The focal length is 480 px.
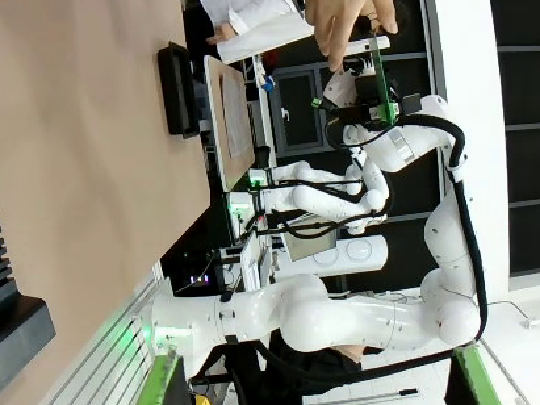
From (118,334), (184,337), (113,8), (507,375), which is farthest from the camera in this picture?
(507,375)

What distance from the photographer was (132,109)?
2.309 feet

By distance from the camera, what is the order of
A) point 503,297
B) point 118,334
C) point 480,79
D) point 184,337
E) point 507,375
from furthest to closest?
point 503,297, point 480,79, point 507,375, point 184,337, point 118,334

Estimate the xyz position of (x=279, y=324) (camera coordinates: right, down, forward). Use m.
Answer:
(0.017, 0.259, 0.994)

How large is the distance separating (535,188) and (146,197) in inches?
203.69

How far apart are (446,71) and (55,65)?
458.0cm

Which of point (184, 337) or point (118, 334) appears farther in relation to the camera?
point (184, 337)

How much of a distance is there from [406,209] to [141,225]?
4714 millimetres

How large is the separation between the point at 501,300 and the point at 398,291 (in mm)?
1207

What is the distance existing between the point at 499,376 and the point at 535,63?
3328 mm

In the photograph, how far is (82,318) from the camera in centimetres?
46.3

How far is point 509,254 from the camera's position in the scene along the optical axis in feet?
15.62

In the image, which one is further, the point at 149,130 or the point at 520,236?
the point at 520,236

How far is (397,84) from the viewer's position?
4789mm

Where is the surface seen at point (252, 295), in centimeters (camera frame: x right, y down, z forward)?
(-3.9, 20.3, 103.3)

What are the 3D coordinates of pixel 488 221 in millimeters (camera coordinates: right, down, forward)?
(2317, 188, 4704)

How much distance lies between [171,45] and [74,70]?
0.40 metres

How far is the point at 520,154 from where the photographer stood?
4.73 m

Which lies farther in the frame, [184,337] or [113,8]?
[184,337]

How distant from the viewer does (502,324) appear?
432.7 centimetres

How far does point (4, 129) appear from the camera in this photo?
36.8cm

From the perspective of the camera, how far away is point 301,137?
496.4 centimetres

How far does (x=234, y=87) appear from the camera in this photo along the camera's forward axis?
101.70 inches
